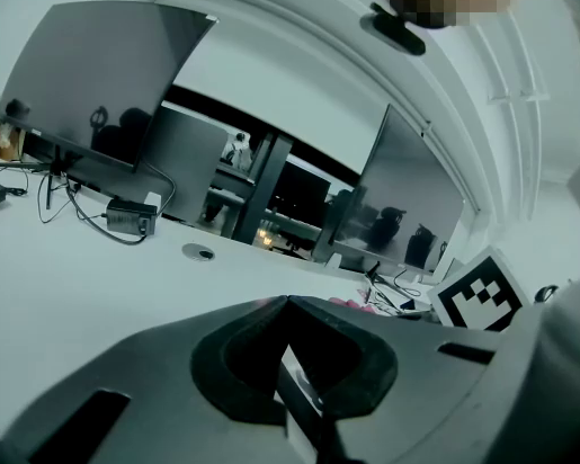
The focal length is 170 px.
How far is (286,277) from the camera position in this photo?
371mm

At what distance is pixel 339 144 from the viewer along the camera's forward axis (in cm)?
72.1

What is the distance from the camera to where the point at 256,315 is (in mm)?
77

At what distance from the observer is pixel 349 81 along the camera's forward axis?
0.63 metres

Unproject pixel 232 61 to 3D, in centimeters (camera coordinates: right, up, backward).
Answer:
(-22.5, 67.4, -45.9)

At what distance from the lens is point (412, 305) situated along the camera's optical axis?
362 millimetres

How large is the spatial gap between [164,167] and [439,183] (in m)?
0.78

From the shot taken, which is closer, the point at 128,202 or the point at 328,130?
the point at 128,202

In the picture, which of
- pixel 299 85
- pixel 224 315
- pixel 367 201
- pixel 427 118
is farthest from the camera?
pixel 427 118

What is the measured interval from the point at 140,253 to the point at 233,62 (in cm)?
75.2

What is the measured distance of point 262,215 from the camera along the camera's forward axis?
0.74 m

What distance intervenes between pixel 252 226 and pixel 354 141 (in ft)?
2.11

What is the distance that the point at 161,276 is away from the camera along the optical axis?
20.0cm

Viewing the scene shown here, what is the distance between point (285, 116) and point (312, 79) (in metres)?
0.23

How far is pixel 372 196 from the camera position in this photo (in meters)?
0.36

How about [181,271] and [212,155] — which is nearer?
[181,271]

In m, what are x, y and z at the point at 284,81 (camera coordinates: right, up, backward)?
(-0.018, 0.625, -0.551)

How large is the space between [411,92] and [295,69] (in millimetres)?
691

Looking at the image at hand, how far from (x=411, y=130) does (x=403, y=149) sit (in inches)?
2.40

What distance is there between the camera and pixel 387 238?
1.402 ft

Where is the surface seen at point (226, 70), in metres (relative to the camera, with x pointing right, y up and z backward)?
(-0.244, 0.629, -0.468)

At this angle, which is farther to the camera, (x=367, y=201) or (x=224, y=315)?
(x=367, y=201)

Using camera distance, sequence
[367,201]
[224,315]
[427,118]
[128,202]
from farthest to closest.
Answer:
[427,118] > [367,201] > [128,202] > [224,315]
